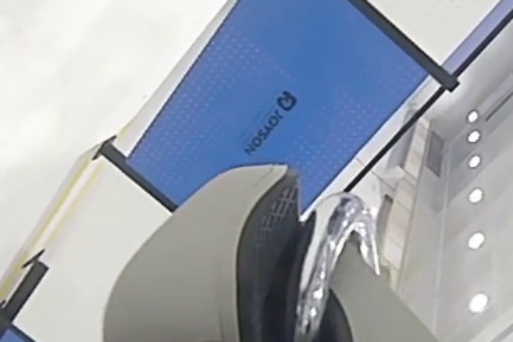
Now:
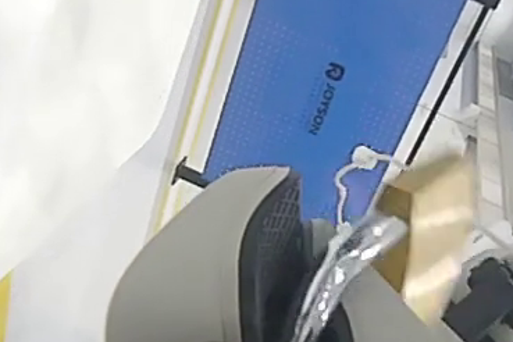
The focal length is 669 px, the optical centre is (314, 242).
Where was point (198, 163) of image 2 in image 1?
[125, 146]
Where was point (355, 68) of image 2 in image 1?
[305, 103]
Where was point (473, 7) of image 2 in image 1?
[431, 83]
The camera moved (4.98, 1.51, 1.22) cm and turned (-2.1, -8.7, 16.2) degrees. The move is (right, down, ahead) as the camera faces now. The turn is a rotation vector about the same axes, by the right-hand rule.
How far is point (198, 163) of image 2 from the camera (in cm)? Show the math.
In image 1: (125, 146)
Lens distortion: small
Without the rotation = (125, 146) rotated by (2.1, 8.7, -16.2) degrees = (207, 166)
Disparity in x = 207 - 198 = 9 px, too small to triangulate
Depth by eye ~ 413.9 cm
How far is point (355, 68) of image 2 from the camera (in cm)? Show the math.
In image 1: (305, 103)
Lens distortion: small
Without the rotation = (305, 103) rotated by (2.1, 8.7, -16.2) degrees = (363, 71)
Disparity in x = 363 - 355 = 8 px, too small to triangulate
Depth by eye ~ 347.5 cm
